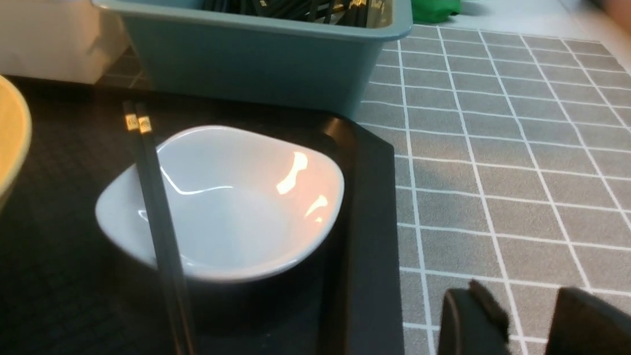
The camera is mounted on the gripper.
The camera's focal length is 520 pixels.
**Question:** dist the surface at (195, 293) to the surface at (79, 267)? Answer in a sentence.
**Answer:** My estimate is 0.066 meters.

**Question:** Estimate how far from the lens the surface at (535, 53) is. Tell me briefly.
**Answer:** Looks like 0.547 meters.

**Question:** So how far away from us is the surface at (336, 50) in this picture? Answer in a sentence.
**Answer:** The camera is 0.374 meters from the surface at (336, 50).

